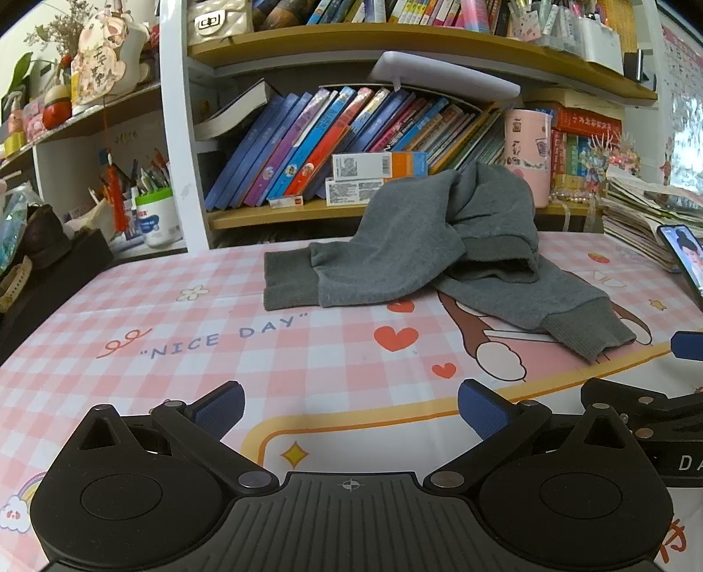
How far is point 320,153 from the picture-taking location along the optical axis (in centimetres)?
49.7

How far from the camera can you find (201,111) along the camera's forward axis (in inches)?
18.86

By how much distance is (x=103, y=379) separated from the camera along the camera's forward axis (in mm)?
210

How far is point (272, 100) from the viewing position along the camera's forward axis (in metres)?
0.46

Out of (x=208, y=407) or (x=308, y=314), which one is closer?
(x=208, y=407)

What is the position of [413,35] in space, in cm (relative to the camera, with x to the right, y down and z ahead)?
(9.1, -40.4, 36.5)

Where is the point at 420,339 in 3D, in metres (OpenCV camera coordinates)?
(0.051, 0.027, 0.245)

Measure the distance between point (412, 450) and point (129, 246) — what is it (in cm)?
63.8

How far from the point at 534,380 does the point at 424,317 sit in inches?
4.30

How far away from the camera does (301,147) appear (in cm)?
48.9

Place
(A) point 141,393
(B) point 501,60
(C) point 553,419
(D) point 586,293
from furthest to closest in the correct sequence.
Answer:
(B) point 501,60 → (D) point 586,293 → (A) point 141,393 → (C) point 553,419

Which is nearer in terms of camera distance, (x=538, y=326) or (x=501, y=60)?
(x=538, y=326)

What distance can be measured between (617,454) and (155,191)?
2.154 ft

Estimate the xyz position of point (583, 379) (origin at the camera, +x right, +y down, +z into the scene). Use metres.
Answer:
(0.161, 0.052, 0.185)

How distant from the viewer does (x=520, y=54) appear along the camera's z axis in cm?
38.4

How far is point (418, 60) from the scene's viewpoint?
34.4 centimetres

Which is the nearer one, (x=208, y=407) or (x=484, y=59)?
(x=208, y=407)

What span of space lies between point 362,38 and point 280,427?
521 millimetres

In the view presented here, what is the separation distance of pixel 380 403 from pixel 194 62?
0.54 meters

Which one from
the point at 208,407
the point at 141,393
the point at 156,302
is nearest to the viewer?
the point at 208,407

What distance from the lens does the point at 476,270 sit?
31.6 centimetres

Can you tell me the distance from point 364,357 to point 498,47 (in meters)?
0.53

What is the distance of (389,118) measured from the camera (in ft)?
1.55
